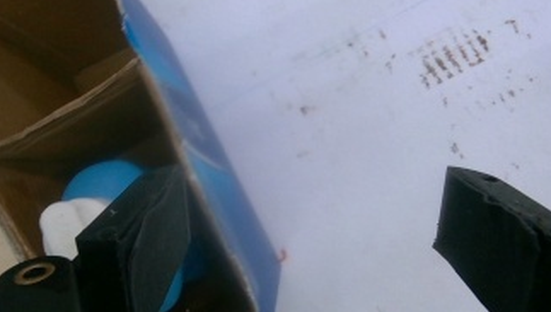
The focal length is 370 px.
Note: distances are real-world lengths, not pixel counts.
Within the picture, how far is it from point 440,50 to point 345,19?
0.094m

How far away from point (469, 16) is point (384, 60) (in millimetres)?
92

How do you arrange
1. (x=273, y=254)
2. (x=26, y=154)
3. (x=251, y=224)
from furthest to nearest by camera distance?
1. (x=273, y=254)
2. (x=251, y=224)
3. (x=26, y=154)

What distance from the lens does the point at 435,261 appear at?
1.105 ft

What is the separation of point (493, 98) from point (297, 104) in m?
0.183

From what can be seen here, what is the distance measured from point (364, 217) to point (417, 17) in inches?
7.64

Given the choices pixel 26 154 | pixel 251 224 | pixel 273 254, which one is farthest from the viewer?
pixel 273 254

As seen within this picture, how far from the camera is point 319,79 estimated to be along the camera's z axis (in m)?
0.348

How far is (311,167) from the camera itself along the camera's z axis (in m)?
0.343

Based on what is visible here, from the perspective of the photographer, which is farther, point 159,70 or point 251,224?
point 251,224

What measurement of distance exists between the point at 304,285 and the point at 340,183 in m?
0.100

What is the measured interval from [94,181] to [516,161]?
350 mm

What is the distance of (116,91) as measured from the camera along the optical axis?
0.639 ft

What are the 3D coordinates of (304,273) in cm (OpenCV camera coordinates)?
(2.7, 10.8, 33.8)

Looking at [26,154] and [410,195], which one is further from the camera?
[410,195]

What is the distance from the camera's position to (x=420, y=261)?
0.337m

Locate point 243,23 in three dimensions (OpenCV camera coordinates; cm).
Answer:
(-3.1, -12.6, 35.2)

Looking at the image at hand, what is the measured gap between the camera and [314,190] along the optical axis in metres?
0.342

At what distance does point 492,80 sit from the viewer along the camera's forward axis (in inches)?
13.58

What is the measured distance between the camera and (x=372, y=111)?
1.132ft

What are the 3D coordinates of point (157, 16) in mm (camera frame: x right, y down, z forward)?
(-112, -134, 355)

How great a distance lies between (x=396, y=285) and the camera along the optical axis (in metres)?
0.336

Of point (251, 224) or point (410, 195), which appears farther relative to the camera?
point (410, 195)
